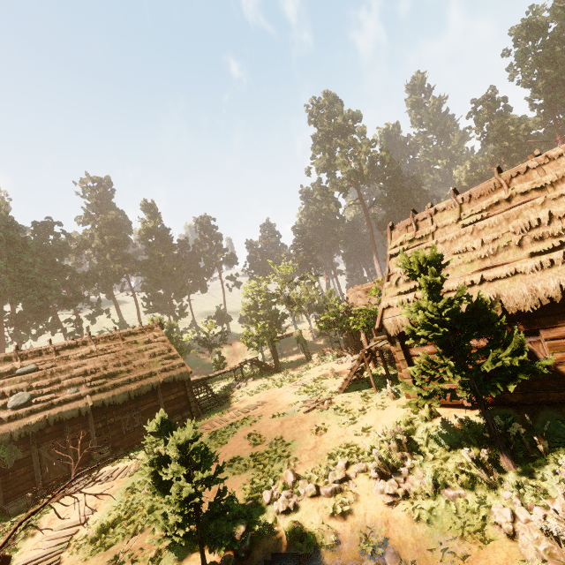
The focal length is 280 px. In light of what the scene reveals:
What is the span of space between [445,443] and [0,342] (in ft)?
162

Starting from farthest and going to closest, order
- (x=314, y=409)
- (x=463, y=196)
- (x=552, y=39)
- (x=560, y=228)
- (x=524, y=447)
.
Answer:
(x=552, y=39) → (x=314, y=409) → (x=463, y=196) → (x=560, y=228) → (x=524, y=447)

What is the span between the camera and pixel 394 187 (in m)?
62.2

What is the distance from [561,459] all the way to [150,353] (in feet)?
71.8

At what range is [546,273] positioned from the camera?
26.8 ft

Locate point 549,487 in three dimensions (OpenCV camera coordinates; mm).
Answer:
(6204, 4768, 6562)

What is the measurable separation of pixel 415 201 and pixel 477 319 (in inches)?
2332

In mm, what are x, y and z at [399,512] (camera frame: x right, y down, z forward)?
(3186, 6264, 7695)

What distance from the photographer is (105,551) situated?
8.86 metres

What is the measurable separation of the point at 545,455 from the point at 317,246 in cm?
6430

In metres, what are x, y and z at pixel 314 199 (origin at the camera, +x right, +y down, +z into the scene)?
(8.86, -22.94, 77.69)

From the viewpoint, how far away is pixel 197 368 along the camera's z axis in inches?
1848

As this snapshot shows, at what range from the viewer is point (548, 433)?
7.82 metres

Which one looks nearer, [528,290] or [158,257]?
[528,290]

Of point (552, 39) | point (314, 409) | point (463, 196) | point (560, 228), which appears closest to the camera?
point (560, 228)

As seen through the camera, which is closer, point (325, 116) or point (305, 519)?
point (305, 519)

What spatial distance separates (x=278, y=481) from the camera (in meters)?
9.94

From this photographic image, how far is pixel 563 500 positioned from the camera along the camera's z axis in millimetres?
5332

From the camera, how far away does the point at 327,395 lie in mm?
15703

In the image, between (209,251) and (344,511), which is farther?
(209,251)

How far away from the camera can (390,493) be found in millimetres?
8070

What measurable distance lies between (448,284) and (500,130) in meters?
65.1

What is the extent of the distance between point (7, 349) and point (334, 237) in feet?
268
